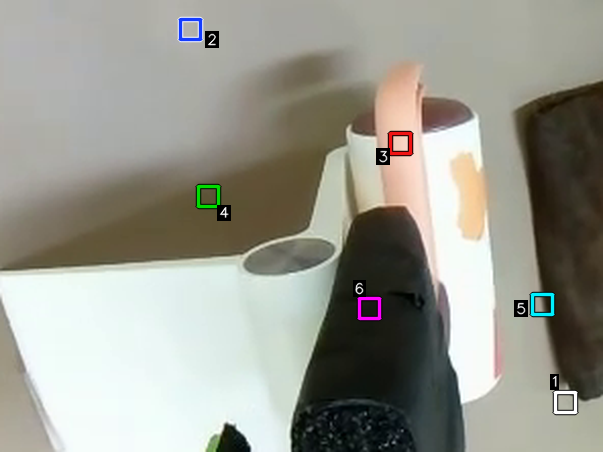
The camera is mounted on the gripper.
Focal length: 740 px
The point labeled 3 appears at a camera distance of 0.204m.
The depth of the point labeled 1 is 0.385m.
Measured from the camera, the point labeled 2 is 0.236m away.
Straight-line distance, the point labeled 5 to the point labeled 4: 0.192m.
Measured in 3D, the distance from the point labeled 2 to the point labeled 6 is 0.137m.
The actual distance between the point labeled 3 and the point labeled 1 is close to 0.248m.
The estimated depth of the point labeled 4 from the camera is 0.251m.
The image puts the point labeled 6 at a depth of 0.136m.
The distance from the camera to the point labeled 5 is 0.357m.
